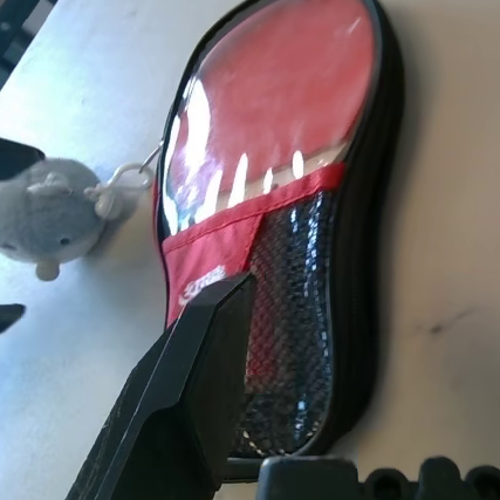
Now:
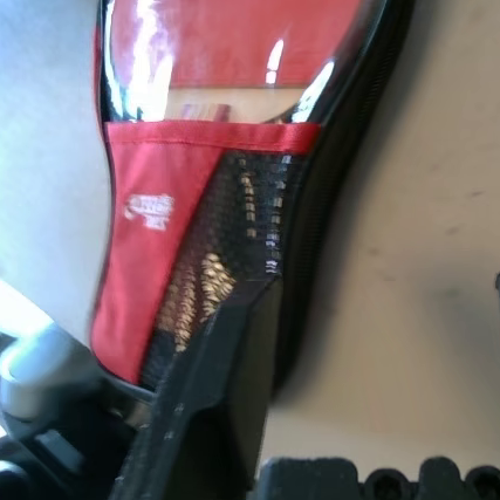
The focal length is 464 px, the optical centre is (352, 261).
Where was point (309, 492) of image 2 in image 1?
on the gripper
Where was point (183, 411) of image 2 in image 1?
on the gripper
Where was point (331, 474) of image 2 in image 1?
on the gripper
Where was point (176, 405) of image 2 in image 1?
on the gripper
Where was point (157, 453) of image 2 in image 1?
on the gripper
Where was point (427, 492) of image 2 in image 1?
on the gripper
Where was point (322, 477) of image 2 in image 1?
on the gripper
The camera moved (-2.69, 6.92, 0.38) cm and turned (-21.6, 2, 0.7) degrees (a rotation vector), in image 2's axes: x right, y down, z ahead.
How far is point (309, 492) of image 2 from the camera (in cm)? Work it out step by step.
Same point in image 1: it moves with the camera, so can't triangulate
Depth by eye ≈ 6.0 cm
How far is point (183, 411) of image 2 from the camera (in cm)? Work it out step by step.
Same point in image 1: it moves with the camera, so can't triangulate
Depth by eye ≈ 7.4 cm
